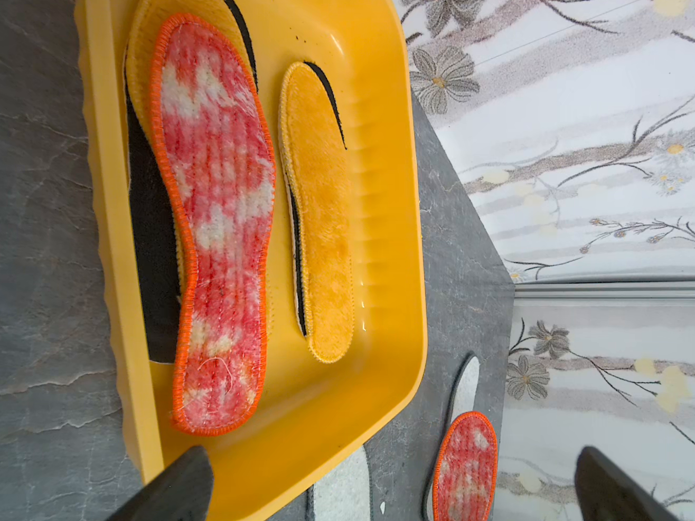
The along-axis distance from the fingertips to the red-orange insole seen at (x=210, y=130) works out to 15.9 centimetres.
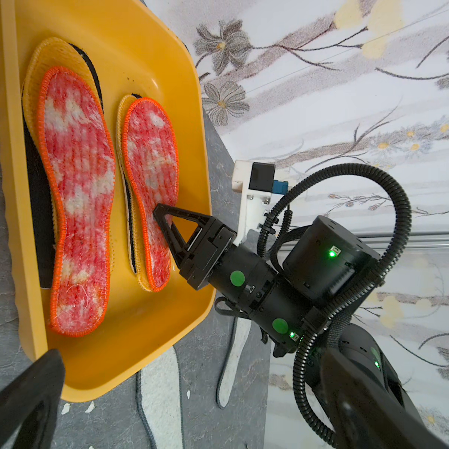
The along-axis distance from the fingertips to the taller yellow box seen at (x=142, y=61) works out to 32.8 centimetres.
